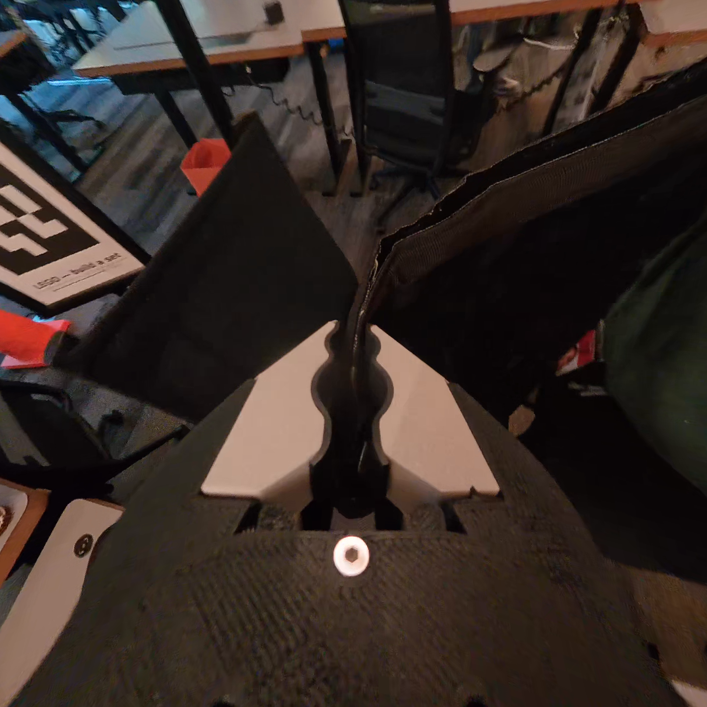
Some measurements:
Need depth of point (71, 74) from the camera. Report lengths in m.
3.47

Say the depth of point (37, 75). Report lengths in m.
2.33

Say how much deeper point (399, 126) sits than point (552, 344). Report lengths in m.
1.01

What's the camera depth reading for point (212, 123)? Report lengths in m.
2.55

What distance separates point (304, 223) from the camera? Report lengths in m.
0.55

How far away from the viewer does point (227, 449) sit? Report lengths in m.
0.07

